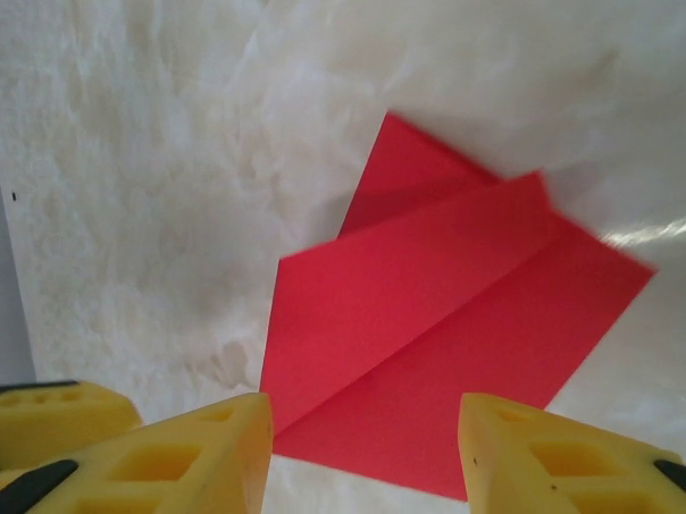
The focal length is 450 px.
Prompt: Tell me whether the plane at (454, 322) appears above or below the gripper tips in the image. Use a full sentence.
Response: The plane at (454, 322) appears above the gripper tips in the image.

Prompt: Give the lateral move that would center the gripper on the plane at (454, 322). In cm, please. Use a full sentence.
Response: The lateral move that lines the hand up with the plane at (454, 322) is 2.9cm right.

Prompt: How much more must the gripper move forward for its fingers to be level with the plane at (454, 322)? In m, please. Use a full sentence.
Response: The gripper's remaining advance to be level with the plane at (454, 322) is 0.052m.

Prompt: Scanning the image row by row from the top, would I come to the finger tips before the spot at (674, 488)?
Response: Yes.

